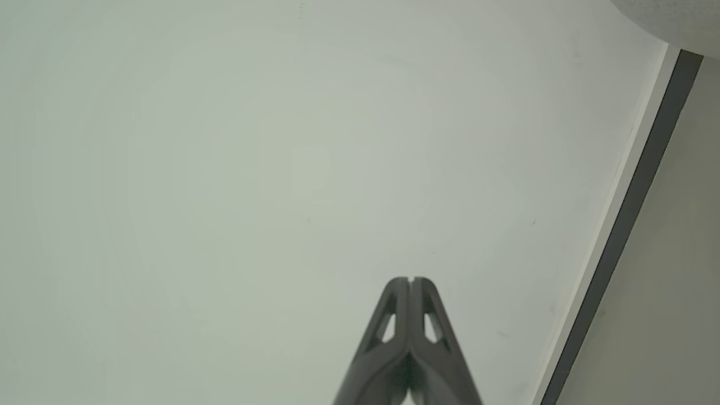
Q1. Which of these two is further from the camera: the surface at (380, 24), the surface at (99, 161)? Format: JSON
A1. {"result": "surface at (99, 161)"}

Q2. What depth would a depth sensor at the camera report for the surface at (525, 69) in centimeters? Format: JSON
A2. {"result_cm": 61.7}

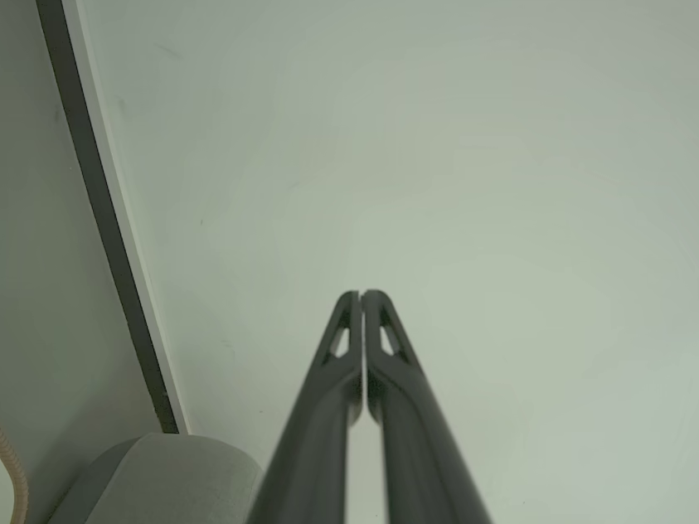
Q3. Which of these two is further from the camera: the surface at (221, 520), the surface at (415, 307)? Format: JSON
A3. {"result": "surface at (415, 307)"}

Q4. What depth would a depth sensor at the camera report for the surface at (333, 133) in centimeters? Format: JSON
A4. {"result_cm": 66.6}

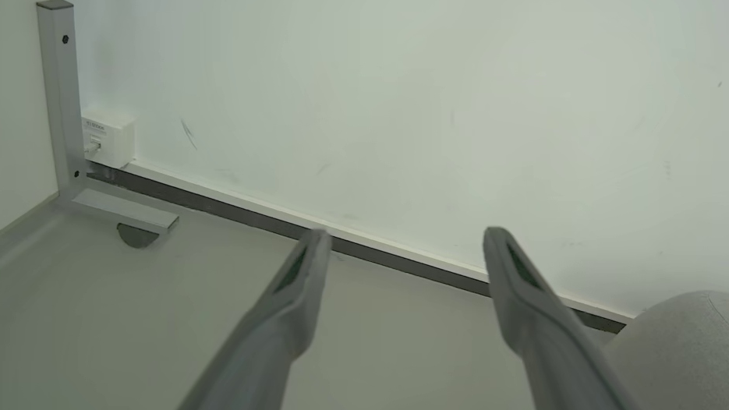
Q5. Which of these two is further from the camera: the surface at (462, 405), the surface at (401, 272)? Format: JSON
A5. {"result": "surface at (401, 272)"}

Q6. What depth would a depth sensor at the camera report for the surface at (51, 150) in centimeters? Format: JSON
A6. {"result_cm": 61.2}

